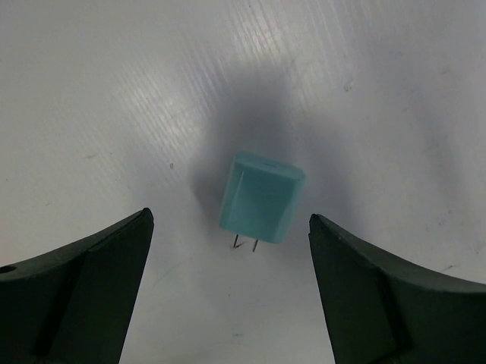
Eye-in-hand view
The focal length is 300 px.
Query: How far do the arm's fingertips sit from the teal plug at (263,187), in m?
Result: 0.026 meters
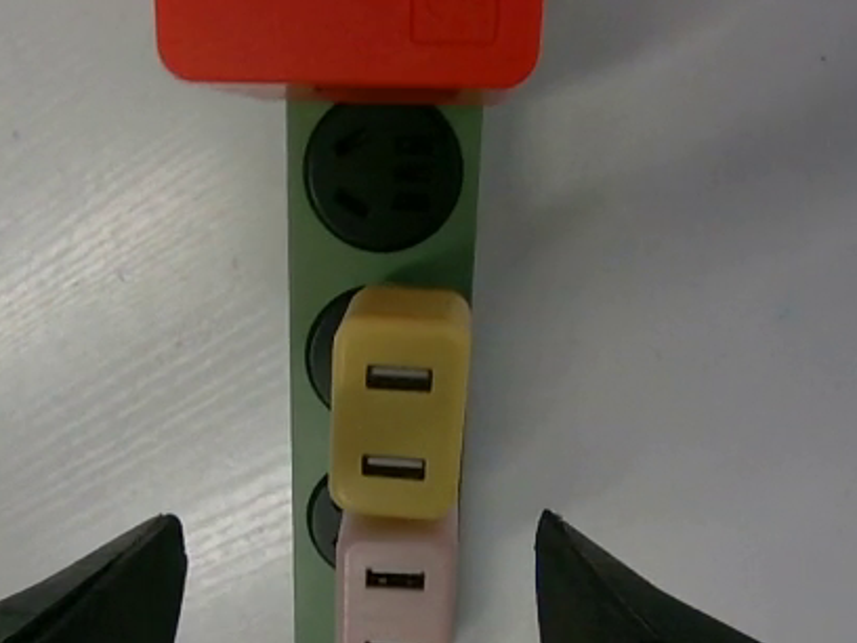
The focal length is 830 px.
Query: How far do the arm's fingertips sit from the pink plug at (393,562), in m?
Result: 0.027 meters
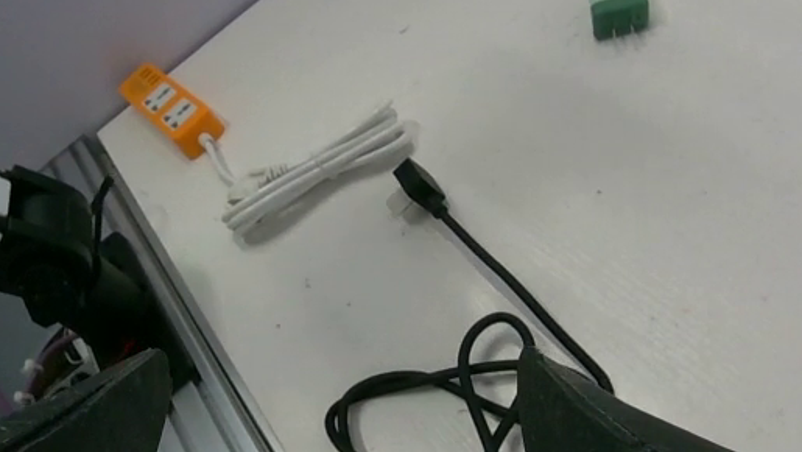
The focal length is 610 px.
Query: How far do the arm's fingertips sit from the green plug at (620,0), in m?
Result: 0.448 meters
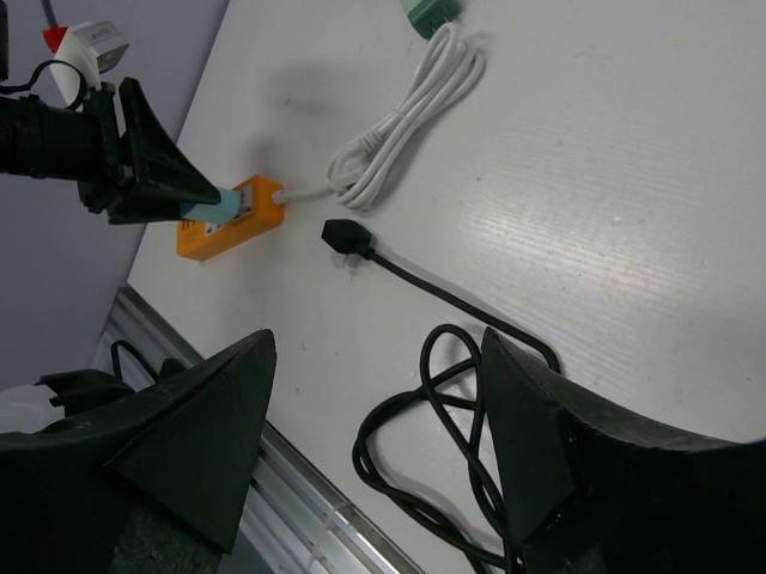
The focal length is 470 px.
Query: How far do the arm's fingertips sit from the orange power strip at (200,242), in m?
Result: 0.446 meters
